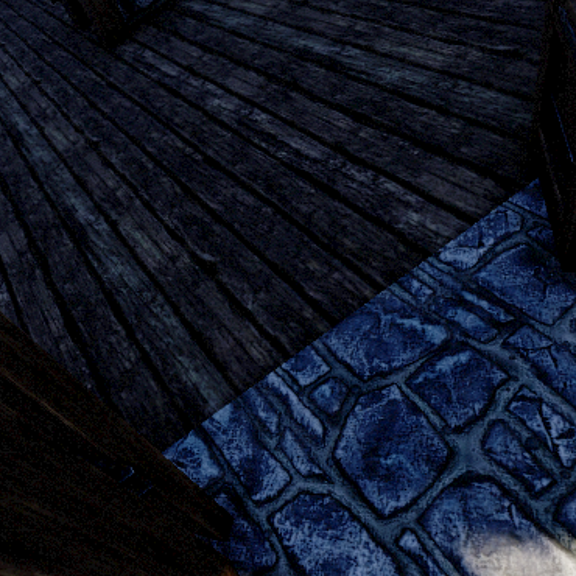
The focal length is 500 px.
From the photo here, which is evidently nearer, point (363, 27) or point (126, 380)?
point (126, 380)

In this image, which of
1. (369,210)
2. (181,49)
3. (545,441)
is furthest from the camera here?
(181,49)

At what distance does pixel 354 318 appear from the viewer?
2.11 meters

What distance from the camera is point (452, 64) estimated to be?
3.17 metres

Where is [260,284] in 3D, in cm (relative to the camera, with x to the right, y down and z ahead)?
(-14, 0, 242)

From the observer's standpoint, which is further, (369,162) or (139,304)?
(369,162)

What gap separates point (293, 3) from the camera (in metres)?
4.46

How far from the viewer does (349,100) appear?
3249mm

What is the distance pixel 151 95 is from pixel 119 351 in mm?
2588

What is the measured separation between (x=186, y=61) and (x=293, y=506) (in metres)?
3.91

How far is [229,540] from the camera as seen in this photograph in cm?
160

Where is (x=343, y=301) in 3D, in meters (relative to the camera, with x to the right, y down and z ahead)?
(0.23, 0.07, 2.20)

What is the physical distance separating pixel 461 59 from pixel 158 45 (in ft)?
9.48

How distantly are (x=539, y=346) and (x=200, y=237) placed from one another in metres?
1.74

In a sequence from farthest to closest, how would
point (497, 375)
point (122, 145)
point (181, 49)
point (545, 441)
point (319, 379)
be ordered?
point (181, 49)
point (122, 145)
point (319, 379)
point (497, 375)
point (545, 441)

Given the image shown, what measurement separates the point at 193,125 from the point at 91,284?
1.46m

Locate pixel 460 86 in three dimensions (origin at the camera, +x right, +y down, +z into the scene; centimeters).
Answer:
(91, -105, 300)

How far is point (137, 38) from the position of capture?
5164 millimetres

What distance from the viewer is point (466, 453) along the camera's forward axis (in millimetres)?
1612

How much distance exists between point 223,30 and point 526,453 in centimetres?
423

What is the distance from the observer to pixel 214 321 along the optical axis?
2336mm

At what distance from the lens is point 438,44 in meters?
3.36

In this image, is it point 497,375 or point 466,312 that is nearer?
point 497,375
